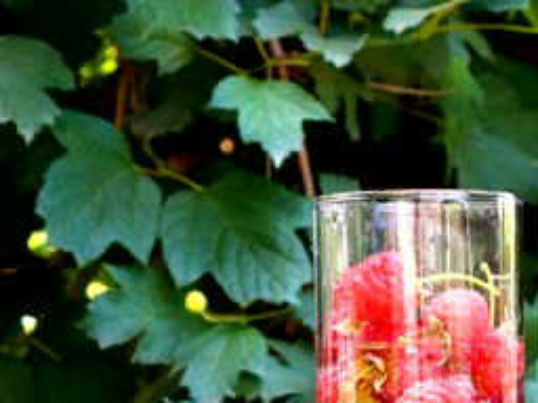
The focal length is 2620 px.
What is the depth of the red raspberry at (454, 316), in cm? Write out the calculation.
Edges: (426, 314), (489, 314)
Real size ≈ 1.9 cm
Size in pixels = 489 - 426 = 63 px
Distance from the camera = focal length · real size / size in pixels = 2620 · 1.9 / 63 = 79.0 cm
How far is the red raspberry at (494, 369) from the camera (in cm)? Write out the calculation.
Edges: (498, 330), (498, 400)
Real size ≈ 2.1 cm
Size in pixels = 400 - 330 = 70 px
Distance from the camera = focal length · real size / size in pixels = 2620 · 2.1 / 70 = 78.6 cm
